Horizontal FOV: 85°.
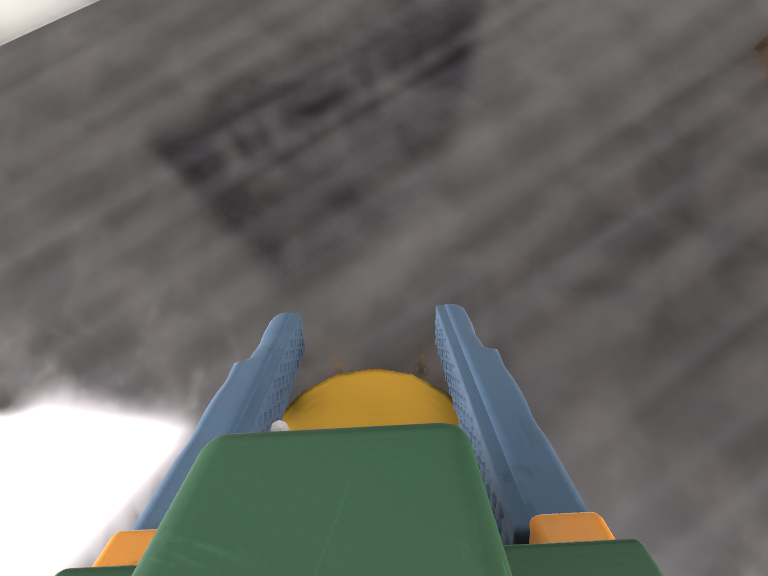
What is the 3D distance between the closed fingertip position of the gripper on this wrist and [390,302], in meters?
0.08

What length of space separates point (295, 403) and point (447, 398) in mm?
50

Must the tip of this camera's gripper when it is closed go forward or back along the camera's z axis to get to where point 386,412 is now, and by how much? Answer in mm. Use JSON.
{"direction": "back", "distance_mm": 32}

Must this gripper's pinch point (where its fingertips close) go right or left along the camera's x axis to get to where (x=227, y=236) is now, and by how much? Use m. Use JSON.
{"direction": "left", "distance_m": 0.092}

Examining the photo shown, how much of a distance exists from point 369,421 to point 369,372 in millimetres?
16

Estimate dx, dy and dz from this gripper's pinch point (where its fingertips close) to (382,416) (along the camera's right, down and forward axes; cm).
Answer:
(0.5, 2.6, -3.2)

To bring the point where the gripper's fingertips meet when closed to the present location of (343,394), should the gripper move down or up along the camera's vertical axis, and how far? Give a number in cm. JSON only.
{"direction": "down", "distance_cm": 1.9}

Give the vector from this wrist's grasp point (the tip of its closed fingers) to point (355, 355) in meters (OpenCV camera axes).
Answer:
(-0.011, 0.023, 0.072)

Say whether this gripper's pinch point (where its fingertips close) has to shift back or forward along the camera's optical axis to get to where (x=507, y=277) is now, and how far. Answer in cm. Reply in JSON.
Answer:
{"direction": "forward", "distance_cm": 8.3}

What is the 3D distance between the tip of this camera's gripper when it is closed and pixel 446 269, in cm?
10.0

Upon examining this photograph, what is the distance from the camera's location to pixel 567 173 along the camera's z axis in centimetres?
26.9

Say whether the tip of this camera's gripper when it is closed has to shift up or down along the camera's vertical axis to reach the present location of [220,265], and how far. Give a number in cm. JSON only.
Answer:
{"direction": "up", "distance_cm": 3.0}

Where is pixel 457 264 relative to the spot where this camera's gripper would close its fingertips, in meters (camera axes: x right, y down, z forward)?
(0.051, -0.030, 0.086)

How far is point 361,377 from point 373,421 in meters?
0.01

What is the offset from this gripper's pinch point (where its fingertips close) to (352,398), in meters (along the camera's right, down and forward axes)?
(-0.005, 0.020, -0.031)

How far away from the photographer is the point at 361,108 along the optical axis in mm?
285

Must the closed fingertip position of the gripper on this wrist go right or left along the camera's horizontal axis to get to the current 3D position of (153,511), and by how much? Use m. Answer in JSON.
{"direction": "left", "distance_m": 0.037}

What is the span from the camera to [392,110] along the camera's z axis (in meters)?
0.28

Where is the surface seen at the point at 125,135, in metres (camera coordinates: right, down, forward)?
(-0.175, -0.103, 0.282)

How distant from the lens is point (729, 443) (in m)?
0.23
